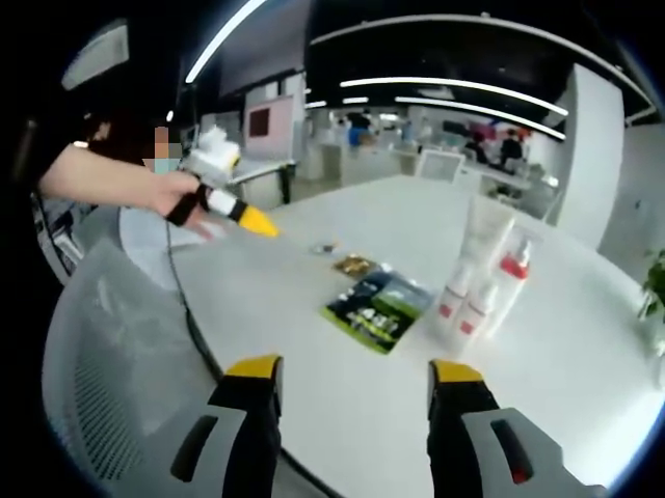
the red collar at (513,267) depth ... 7.6 in
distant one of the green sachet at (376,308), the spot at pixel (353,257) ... the spot at pixel (353,257)
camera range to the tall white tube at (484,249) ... 8.4 in
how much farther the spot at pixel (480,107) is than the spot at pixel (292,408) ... 100.2 in
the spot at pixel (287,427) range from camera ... 6.6 in
